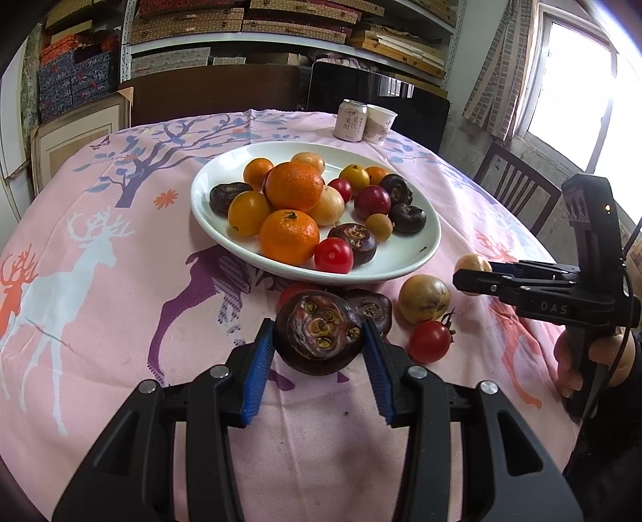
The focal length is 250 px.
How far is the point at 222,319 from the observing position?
15.7 centimetres

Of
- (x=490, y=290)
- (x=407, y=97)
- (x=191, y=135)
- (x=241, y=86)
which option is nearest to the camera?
(x=490, y=290)

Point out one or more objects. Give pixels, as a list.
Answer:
- dark water chestnut (319, 331)

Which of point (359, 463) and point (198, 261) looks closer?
point (359, 463)

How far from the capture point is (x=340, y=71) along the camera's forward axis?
0.926m

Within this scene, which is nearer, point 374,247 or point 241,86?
point 374,247

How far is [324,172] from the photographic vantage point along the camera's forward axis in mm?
315

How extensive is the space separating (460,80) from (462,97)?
0.146 metres

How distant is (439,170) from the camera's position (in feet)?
1.393

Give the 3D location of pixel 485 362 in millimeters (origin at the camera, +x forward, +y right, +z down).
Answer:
(158, 139, 81)

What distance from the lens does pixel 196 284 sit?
171 mm

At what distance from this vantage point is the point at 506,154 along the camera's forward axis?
678mm

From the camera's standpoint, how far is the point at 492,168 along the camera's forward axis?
45.92 inches

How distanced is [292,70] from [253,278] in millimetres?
1209

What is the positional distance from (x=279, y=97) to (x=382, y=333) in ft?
4.041

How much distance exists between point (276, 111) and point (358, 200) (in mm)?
525

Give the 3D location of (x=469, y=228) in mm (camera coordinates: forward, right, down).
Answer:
(308, 221, -52)

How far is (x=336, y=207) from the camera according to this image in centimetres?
22.1
